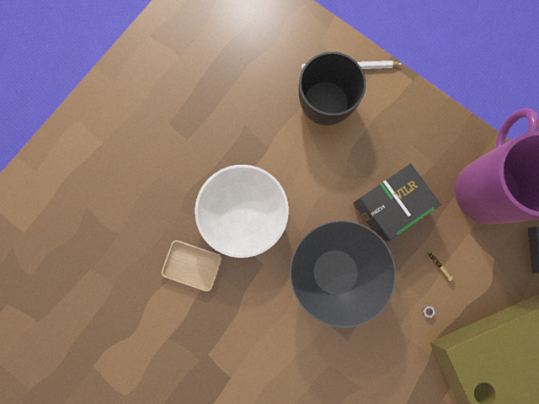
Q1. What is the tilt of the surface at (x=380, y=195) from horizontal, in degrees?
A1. 0

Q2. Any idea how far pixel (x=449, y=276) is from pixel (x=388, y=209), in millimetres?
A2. 119

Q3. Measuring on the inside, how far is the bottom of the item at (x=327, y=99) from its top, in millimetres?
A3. 64

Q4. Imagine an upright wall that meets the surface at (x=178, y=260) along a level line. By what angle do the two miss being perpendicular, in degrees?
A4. 0

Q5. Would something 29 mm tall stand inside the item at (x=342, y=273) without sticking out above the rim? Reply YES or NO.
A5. YES

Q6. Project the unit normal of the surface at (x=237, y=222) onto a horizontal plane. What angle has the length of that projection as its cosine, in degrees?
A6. 90

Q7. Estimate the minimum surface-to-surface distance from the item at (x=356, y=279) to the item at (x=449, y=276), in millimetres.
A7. 70

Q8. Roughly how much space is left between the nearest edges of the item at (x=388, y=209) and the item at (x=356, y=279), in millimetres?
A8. 12

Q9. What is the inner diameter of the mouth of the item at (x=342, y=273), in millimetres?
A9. 115

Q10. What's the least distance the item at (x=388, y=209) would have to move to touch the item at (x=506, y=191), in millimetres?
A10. 35

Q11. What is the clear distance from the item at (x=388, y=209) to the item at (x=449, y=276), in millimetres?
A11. 43

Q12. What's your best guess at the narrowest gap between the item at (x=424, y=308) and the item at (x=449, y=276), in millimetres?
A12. 37

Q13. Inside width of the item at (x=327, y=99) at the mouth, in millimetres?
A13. 73

